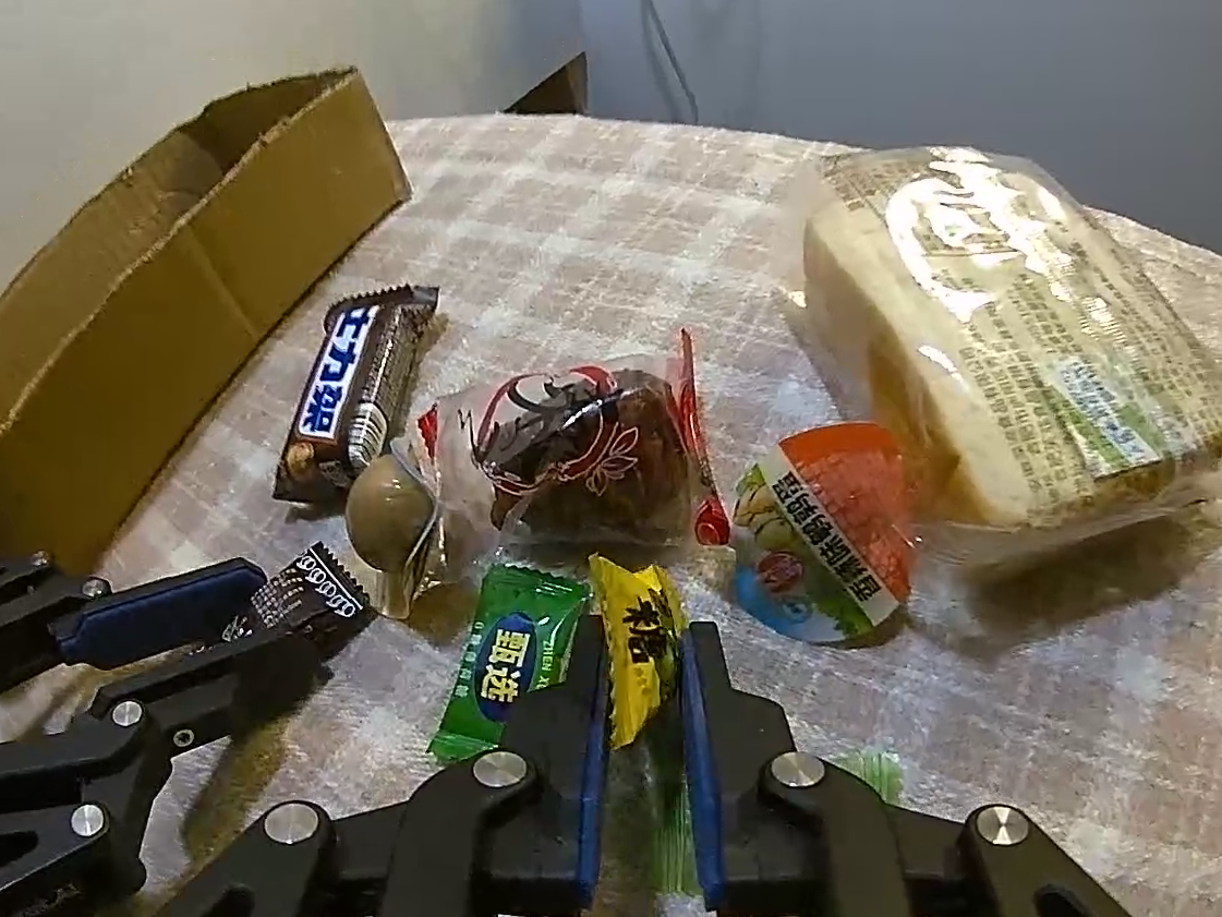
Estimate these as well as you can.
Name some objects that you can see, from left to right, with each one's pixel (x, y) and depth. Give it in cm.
chocolate bar: [355, 388], 16.9 cm
brown packaged egg: [391, 514], 13.6 cm
green snack packet: [525, 620], 13.7 cm
red clear snack package: [613, 450], 13.1 cm

